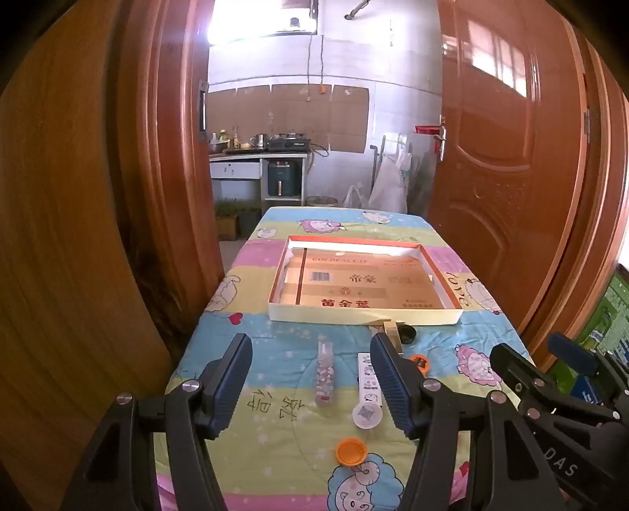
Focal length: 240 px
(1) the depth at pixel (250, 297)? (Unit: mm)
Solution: Its depth is about 382 millimeters.
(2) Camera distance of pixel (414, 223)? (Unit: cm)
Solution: Close to 72.2 centimeters.
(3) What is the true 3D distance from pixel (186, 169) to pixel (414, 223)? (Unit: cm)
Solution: ~67.5 centimeters
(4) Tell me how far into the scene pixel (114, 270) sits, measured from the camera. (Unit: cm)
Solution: It's about 17.4 centimeters away.
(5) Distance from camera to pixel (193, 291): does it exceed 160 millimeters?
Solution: Yep
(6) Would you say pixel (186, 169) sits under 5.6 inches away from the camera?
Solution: Nope
